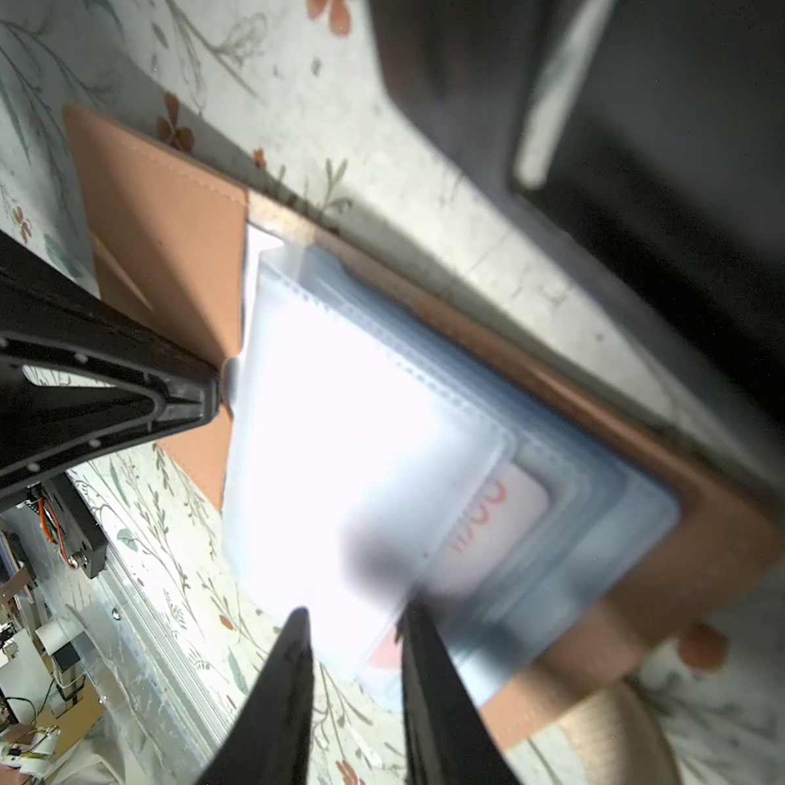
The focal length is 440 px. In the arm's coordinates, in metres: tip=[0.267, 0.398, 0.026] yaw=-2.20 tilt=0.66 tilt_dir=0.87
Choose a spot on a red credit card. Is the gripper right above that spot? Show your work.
Red credit card: pixel (496, 530)
Spot straight below the gripper: (384, 614)
Error right in the picture: about 0.021 m
Error up in the picture: about 0.033 m
Picture right, in the arm's axes = (cos(yaw), sin(yaw)) = (cos(-2.20), sin(-2.20)) = (-0.589, -0.808)
Picture up, in the arm's axes = (-sin(yaw), cos(yaw)) = (0.808, -0.589)
Move = error right * picture right + error up * picture up = 0.021 * (-0.589, -0.808) + 0.033 * (0.808, -0.589) = (0.014, -0.036) m
New position = tip + move = (0.267, 0.398) + (0.014, -0.036) = (0.281, 0.362) m
Distance to move = sqrt(0.014^2 + (-0.036)^2) = 0.039 m
Lined up (within 0.02 m)? 0.039 >= 0.02, so no
